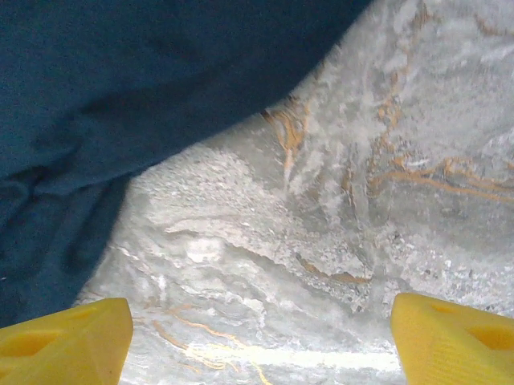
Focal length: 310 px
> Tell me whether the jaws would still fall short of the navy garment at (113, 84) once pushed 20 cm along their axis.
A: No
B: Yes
A
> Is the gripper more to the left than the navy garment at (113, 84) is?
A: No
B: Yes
A
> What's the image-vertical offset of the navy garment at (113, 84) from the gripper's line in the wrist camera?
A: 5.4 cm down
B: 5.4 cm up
B
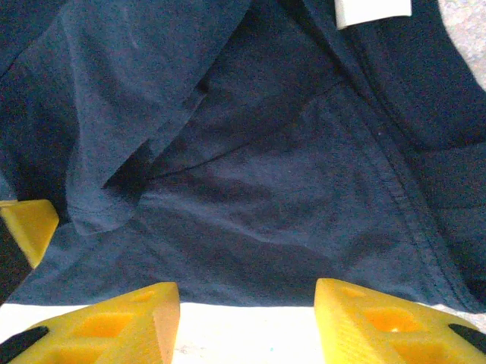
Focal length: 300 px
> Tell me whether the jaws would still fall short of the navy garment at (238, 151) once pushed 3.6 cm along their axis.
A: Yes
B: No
A
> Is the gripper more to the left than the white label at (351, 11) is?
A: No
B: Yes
B
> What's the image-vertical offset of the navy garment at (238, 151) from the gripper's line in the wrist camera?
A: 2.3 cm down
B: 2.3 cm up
B
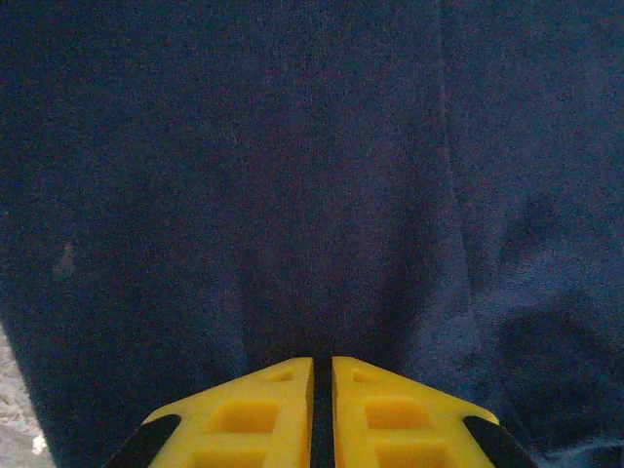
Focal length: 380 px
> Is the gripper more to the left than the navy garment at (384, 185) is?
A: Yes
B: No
A
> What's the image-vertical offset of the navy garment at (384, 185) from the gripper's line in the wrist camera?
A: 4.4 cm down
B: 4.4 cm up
B
